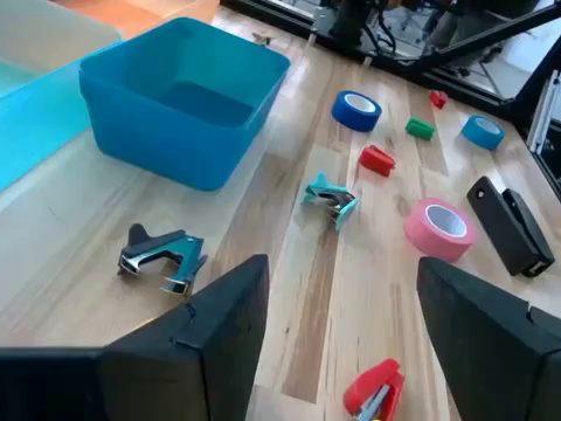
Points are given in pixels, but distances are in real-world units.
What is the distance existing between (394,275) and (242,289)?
0.251 m

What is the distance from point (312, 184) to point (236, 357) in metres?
0.265

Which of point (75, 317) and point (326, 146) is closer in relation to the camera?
point (75, 317)

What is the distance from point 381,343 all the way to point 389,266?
7.8cm

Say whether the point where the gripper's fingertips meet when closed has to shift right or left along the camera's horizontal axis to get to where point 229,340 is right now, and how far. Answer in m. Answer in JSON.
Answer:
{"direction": "left", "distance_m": 0.029}

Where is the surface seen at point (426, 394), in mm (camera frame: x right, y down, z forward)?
(95, 120, 237)

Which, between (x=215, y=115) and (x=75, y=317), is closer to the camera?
(x=75, y=317)

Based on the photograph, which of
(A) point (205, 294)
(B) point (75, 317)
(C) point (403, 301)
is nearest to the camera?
(A) point (205, 294)

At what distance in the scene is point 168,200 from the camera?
11.88 inches

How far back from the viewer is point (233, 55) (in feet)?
1.381

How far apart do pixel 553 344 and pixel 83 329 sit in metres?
0.222

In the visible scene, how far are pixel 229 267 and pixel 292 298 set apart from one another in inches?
1.95

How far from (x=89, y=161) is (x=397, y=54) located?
600mm

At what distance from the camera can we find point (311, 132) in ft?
1.462

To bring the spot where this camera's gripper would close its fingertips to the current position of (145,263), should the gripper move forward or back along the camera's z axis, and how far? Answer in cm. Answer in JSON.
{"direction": "forward", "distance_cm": 12.8}

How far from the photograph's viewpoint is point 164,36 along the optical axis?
0.380 metres

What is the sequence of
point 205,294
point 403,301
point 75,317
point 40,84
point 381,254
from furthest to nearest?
1. point 381,254
2. point 403,301
3. point 40,84
4. point 75,317
5. point 205,294

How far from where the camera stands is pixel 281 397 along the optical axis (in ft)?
0.698

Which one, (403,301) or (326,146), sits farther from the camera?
(326,146)

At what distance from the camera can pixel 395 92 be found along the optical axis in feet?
2.064

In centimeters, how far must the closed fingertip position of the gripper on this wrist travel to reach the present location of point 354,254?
21.2

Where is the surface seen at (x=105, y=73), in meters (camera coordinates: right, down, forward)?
(-0.137, -0.108, 0.308)

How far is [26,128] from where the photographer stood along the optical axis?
0.258 meters

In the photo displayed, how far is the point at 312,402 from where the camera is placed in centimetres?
21.5

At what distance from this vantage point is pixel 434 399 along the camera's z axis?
235 millimetres

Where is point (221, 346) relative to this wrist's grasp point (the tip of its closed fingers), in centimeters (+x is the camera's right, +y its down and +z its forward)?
(-2.9, 0.4, -4.0)

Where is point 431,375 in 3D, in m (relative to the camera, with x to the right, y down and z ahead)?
(0.103, 0.113, 0.248)
